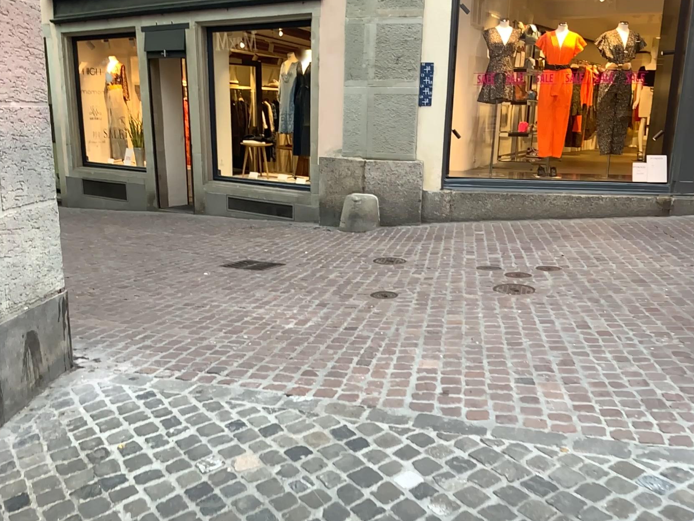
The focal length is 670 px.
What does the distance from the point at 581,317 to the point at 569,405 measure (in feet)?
4.49

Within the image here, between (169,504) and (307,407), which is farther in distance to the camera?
(307,407)

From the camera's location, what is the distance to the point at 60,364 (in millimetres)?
3237

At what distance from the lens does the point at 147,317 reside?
14.2 ft

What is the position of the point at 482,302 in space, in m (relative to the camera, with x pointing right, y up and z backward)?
(0.92, -0.28, -4.55)

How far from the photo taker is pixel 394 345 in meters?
3.69

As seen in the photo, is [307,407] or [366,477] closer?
[366,477]

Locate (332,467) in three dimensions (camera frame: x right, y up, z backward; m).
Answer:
(-0.05, -0.76, -2.44)

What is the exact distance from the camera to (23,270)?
2.95 metres

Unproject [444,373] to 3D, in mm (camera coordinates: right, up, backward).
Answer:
(476, -553, -3251)

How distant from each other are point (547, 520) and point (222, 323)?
255 centimetres

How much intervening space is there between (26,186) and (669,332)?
3.40m

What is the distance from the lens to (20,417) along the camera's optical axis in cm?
287

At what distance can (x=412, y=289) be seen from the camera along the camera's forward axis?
4935mm

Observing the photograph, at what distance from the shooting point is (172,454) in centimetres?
255

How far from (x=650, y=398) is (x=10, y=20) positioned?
10.3ft

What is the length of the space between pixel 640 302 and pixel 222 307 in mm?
2785

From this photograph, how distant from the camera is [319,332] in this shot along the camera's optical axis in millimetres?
3943

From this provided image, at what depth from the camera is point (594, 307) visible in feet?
14.1

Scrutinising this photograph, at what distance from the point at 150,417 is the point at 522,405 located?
160cm
